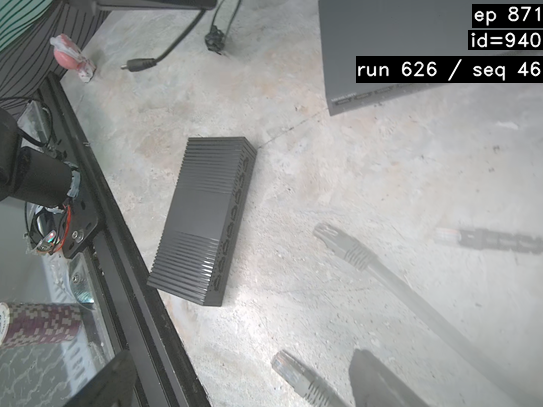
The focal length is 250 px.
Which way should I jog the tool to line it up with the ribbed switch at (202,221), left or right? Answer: Left.
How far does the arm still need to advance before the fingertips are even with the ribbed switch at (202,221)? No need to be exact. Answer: Around 14cm.
